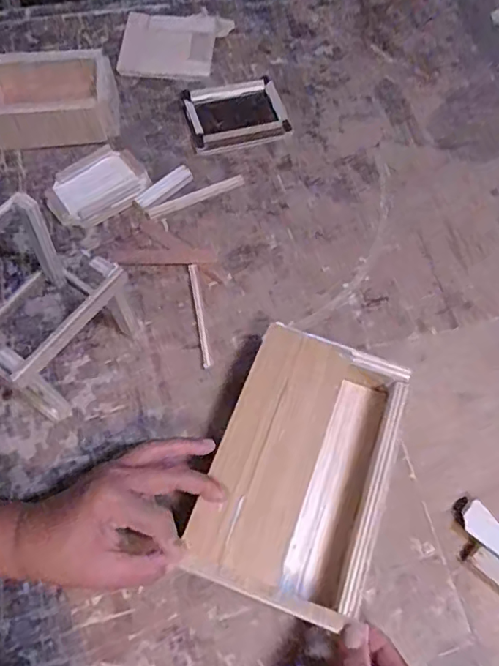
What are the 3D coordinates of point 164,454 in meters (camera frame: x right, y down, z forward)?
(-0.066, 0.094, 0.396)

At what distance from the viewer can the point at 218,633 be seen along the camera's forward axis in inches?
16.27

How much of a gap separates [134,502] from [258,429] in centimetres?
11.8

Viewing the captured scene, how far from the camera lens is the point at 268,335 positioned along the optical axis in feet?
1.508

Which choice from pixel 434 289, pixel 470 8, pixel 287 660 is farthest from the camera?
pixel 470 8

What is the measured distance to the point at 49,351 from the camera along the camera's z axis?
1.262 ft

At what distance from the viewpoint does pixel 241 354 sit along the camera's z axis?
0.509 metres

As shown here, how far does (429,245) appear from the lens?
56.8 centimetres

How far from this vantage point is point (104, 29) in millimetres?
701

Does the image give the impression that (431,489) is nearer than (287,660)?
No

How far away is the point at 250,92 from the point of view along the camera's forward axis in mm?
640

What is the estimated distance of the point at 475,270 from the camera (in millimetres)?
557

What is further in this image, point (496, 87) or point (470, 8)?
point (470, 8)

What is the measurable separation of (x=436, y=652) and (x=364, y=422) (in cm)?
18.9

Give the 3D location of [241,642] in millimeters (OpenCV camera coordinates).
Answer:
(-6, 249, 412)

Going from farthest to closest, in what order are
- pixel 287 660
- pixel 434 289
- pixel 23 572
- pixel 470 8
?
pixel 470 8
pixel 434 289
pixel 287 660
pixel 23 572

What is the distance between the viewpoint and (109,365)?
503 mm

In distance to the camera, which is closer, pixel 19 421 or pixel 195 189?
pixel 19 421

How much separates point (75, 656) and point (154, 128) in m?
0.552

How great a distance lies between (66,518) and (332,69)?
61.4cm

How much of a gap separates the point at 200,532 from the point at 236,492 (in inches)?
1.58

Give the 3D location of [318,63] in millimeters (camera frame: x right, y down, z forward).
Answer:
(91, -354, 673)

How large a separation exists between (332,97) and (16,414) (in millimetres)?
522
